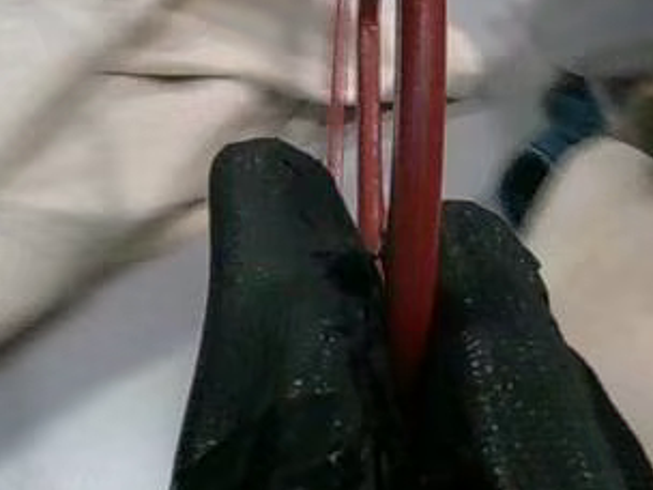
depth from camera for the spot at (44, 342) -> 270 millimetres
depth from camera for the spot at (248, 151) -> 88 millimetres
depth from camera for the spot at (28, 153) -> 279 millimetres
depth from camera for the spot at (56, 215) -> 261 millimetres
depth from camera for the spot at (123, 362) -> 264 millimetres
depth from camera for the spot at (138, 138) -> 298 millimetres
